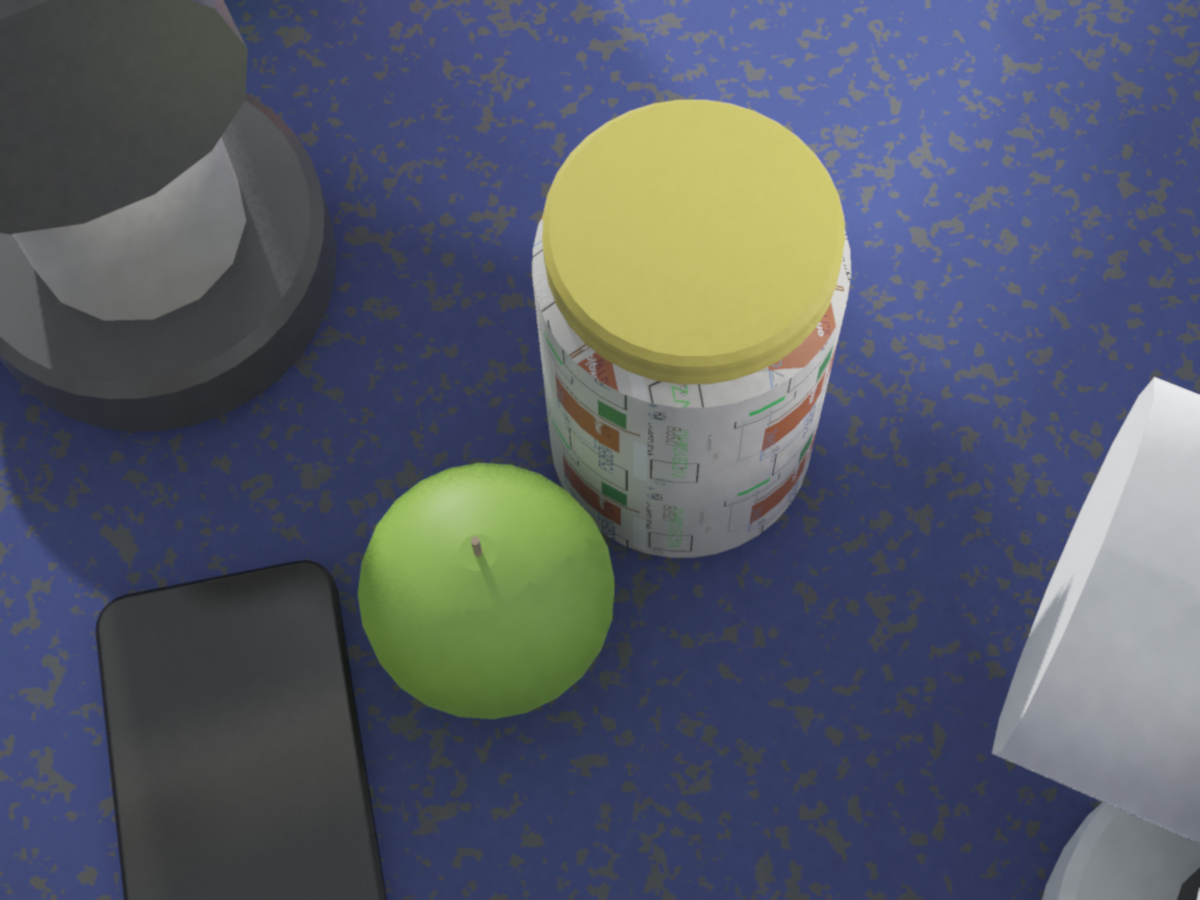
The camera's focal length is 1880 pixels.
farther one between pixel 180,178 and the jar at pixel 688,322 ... pixel 180,178
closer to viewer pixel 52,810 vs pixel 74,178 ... pixel 74,178
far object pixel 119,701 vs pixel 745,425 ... pixel 119,701
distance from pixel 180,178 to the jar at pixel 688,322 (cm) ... 17.1
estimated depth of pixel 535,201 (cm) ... 65.4
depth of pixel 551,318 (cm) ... 49.5
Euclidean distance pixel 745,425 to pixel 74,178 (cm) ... 18.9
